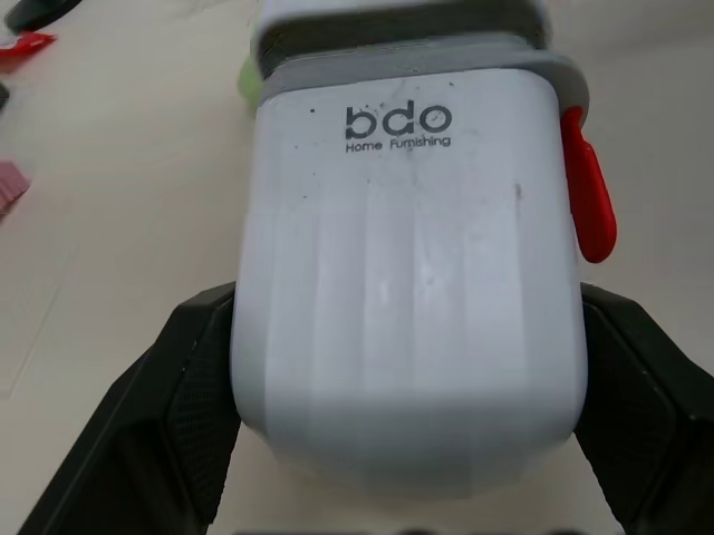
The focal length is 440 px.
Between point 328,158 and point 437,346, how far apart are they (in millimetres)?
38

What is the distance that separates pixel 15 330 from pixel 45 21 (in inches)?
14.53

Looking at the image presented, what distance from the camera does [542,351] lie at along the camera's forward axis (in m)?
0.064

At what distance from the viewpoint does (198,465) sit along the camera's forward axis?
0.215ft

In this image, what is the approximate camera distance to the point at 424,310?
6.6 centimetres

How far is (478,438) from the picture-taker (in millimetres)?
63

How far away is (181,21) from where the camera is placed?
1.126 ft

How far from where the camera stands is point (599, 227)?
89 millimetres

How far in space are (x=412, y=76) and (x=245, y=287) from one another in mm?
49

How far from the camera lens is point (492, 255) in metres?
0.068

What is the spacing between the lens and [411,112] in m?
0.078

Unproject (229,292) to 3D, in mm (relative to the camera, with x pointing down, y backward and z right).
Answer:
(5, -84, -25)

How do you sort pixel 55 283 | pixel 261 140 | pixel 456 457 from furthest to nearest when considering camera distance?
pixel 55 283
pixel 261 140
pixel 456 457

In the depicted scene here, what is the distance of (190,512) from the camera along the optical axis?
65 mm

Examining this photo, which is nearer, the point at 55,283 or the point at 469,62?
the point at 469,62

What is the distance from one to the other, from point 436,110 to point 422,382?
47mm

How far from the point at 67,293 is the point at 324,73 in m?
0.191

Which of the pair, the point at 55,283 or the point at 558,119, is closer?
the point at 558,119

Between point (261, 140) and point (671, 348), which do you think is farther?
point (261, 140)

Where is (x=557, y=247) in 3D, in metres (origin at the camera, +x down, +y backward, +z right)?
(-0.003, -0.070, 0.032)

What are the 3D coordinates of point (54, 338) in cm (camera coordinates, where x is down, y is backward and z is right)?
(3.2, -19.7, -13.8)

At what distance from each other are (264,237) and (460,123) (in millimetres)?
39

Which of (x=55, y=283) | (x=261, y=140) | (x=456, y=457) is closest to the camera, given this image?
(x=456, y=457)
